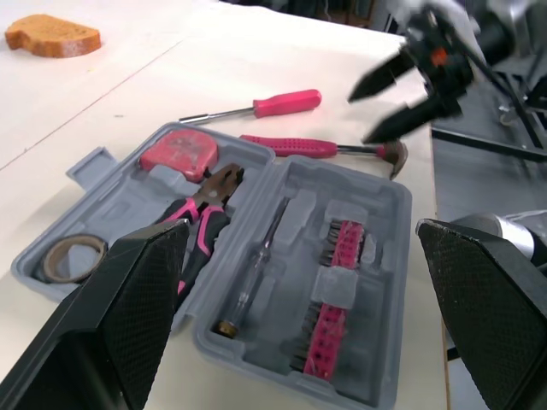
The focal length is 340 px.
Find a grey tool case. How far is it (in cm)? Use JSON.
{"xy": [126, 196], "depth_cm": 27.5}
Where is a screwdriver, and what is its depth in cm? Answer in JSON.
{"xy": [299, 102], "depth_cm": 40.1}
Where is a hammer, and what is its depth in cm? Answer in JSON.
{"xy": [394, 153], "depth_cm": 36.0}
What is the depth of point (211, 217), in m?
0.257
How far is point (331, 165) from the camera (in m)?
0.313
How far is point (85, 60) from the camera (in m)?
0.485
